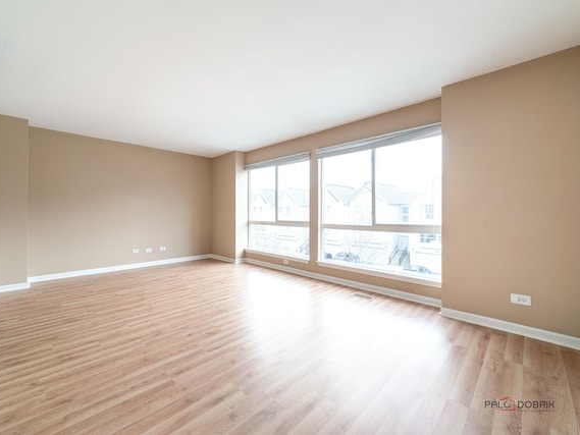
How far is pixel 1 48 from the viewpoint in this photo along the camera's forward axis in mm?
2303

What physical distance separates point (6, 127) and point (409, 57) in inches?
235

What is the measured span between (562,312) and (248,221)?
563 centimetres

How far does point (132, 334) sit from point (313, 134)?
4.39 metres

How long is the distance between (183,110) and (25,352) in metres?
3.46

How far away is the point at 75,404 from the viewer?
159cm

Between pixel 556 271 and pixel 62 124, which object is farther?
pixel 62 124

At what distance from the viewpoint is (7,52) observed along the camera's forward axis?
237 centimetres

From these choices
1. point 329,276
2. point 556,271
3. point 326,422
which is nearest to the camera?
point 326,422

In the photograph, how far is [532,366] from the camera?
219 cm

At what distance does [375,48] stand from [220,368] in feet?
10.6

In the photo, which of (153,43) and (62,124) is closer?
(153,43)

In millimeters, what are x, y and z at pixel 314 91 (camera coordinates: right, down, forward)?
(309, -1668, 3330)

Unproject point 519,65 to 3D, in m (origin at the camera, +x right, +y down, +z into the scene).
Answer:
(2.42, -1.61, 2.79)

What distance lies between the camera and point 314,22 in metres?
2.13

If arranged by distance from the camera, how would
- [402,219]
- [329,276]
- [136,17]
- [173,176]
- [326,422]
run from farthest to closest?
[173,176], [329,276], [402,219], [136,17], [326,422]

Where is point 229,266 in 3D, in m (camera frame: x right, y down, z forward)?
(-1.48, 1.18, 6.00)

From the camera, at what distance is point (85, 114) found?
3.91 m

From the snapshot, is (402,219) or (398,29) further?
(402,219)

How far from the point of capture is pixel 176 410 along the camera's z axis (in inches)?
62.0

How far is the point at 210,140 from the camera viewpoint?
17.9ft

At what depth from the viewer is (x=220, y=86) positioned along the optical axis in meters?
3.14

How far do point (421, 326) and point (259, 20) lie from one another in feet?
11.3
